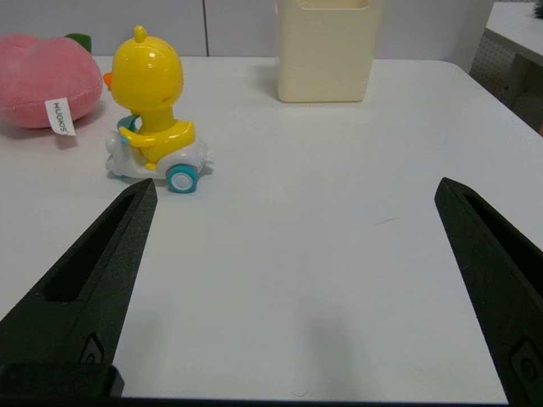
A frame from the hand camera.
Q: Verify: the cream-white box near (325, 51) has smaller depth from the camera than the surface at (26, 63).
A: No.
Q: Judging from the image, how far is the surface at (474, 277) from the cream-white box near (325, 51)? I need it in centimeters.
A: Approx. 38.9 cm.
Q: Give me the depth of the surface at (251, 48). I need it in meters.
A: Approx. 0.609 m.
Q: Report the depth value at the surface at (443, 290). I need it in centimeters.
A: Approx. 23.4 cm.
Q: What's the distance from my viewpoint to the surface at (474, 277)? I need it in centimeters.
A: Approx. 9.5 cm.
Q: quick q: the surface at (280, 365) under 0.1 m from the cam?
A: No.
